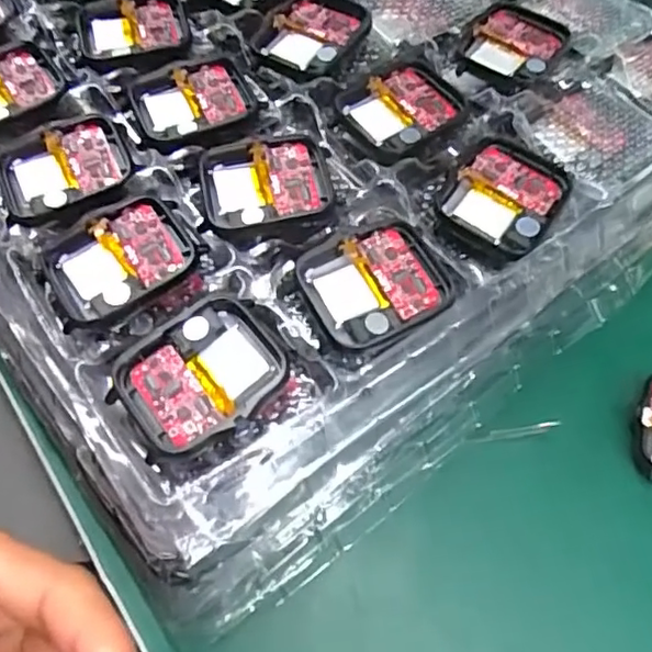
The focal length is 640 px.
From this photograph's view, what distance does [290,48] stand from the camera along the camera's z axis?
9.76 inches

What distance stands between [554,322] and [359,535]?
114 mm

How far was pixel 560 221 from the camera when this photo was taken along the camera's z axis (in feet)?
0.67

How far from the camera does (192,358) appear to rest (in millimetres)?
190

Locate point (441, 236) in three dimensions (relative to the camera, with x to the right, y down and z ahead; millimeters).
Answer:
(39, -30, 212)

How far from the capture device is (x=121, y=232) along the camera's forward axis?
209 mm

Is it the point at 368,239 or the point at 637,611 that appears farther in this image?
the point at 637,611

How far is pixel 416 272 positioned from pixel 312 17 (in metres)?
0.12

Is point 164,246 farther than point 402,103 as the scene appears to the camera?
No

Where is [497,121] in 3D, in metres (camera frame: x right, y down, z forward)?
(0.063, -0.076, 0.230)

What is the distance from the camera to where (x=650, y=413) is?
0.26 m

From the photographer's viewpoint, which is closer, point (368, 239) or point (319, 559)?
point (368, 239)

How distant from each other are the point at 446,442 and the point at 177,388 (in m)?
0.11

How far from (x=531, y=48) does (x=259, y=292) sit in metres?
0.15

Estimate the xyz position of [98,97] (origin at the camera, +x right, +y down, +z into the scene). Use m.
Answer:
(-0.085, -0.086, 0.234)

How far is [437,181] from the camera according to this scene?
0.22 meters

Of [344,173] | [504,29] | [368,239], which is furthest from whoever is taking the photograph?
[504,29]

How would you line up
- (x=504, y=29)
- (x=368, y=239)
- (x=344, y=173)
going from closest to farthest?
(x=368, y=239)
(x=344, y=173)
(x=504, y=29)

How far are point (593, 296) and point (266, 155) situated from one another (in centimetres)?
15.0

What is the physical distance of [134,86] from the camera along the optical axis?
0.24 m

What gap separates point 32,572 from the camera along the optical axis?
0.20m

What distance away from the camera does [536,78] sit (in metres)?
0.24

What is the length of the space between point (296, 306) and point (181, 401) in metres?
0.05
